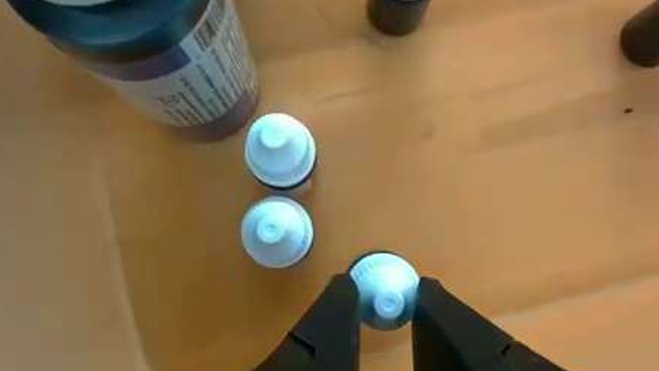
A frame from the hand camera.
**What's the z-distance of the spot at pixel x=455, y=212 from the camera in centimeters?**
Close to 15.3 cm.

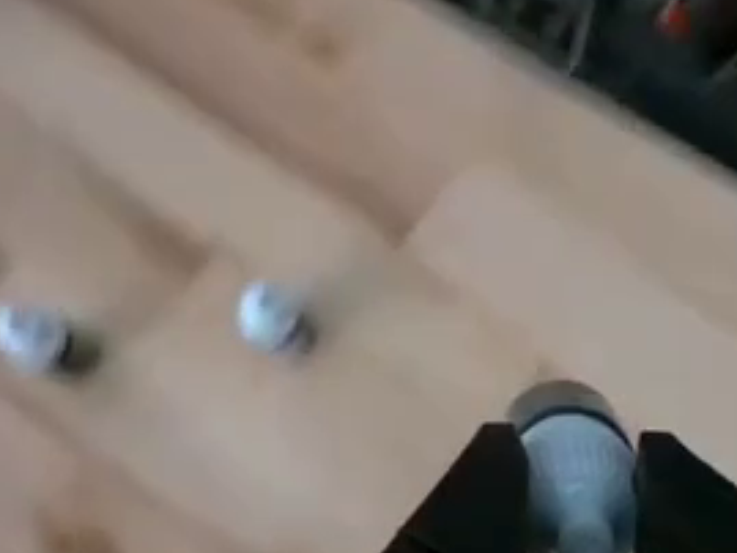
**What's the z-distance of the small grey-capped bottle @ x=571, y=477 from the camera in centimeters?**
Close to 9.6 cm.

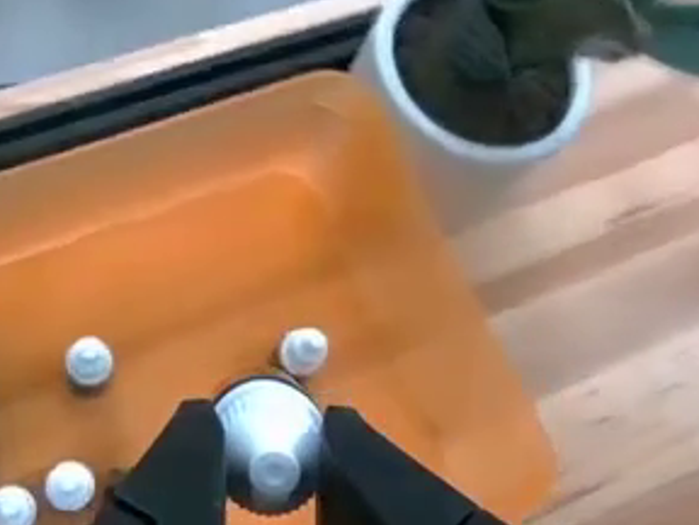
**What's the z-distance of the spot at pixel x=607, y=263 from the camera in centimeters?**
Close to 41.8 cm.

